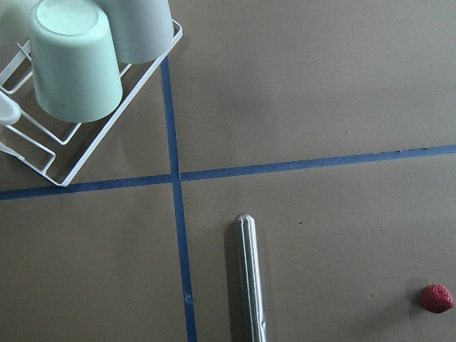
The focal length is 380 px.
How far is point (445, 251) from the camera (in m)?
0.439
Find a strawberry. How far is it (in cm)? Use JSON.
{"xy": [436, 297], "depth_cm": 40.7}
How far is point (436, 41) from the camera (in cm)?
46.6
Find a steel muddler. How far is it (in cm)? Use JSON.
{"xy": [252, 300], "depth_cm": 40.3}
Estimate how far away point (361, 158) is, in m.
0.445
